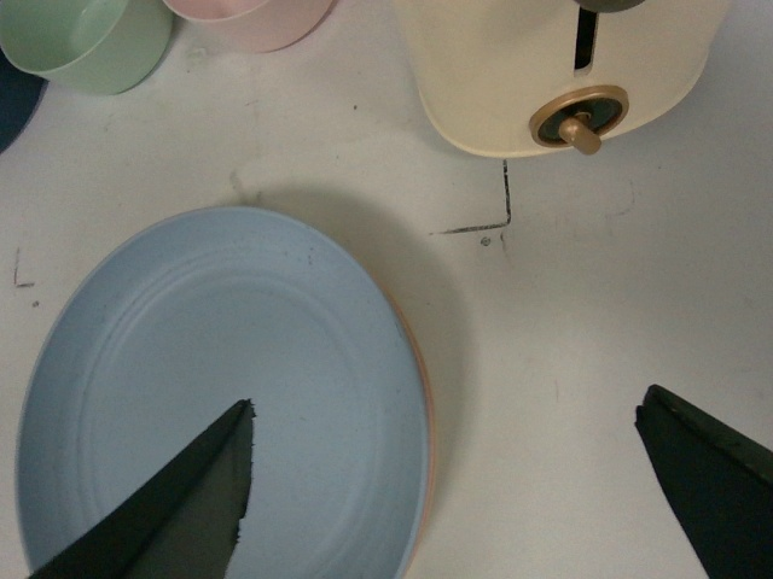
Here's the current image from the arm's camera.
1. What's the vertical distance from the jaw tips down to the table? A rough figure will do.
12 cm.
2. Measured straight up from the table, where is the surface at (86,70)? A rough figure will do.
4 cm.
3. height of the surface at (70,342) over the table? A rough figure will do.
3 cm.
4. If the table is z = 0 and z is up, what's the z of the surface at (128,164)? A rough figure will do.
0 cm.
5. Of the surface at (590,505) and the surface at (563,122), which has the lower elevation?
The surface at (590,505).
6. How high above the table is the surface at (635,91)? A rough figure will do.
4 cm.
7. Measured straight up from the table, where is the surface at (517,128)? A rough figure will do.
4 cm.
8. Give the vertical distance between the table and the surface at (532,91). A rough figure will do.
6 cm.
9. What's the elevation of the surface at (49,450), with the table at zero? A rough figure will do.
3 cm.
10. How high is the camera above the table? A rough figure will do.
22 cm.
